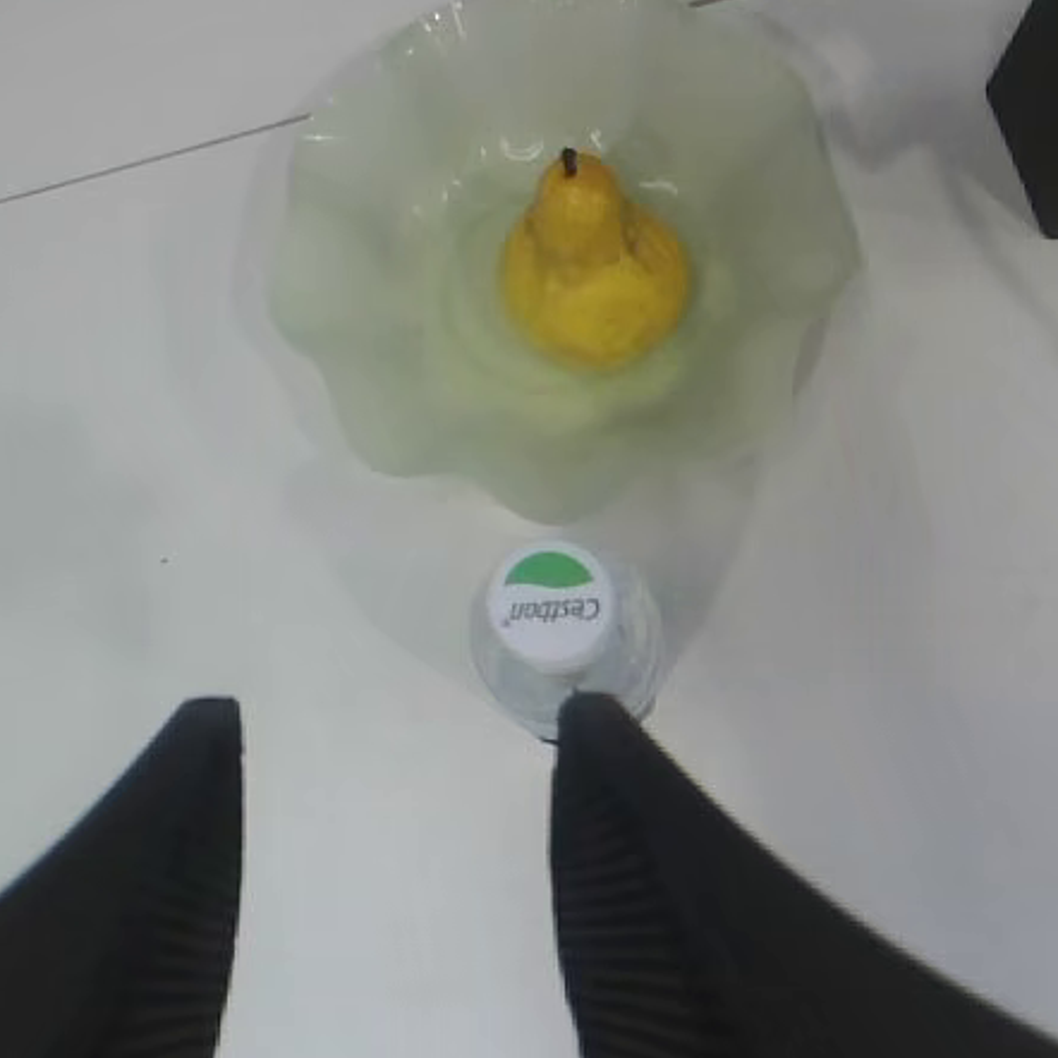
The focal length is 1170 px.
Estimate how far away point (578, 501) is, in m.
0.423
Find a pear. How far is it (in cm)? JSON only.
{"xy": [592, 269], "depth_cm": 42.5}
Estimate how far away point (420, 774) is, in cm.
45.7
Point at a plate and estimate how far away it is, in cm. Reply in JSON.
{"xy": [372, 343], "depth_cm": 47.7}
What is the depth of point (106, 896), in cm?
8.1
